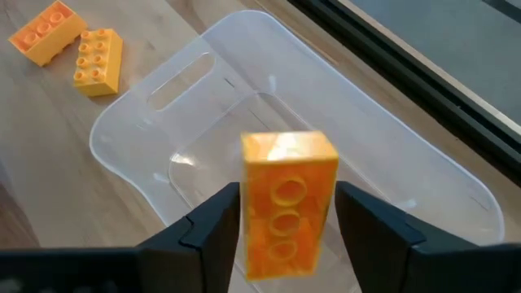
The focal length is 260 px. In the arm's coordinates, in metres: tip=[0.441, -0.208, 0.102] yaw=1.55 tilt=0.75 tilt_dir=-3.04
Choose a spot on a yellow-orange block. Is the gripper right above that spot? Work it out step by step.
Yellow-orange block: pixel (290, 203)
Spot straight below the gripper: (289, 192)
Offset right in the image: about 0.001 m
Offset up in the image: about -0.006 m
Image right, in the arm's axes = (cos(yaw), sin(yaw)) = (cos(1.55), sin(1.55)) = (0.021, 1.000)
Image up, in the arm's axes = (-sin(yaw), cos(yaw)) = (-1.000, 0.021)
Move = offset right * image right + offset up * image up = 0.001 * (0.021, 1.000) + (-0.006) * (-1.000, 0.021) = (0.006, 0.001) m
Goal = tip + move = (0.441, -0.208) + (0.006, 0.001) = (0.447, -0.207) m
Length of the move = sqrt(0.006^2 + 0.001^2) = 0.006 m
Lined up (within 0.02 m)? 0.006 < 0.02, so yes
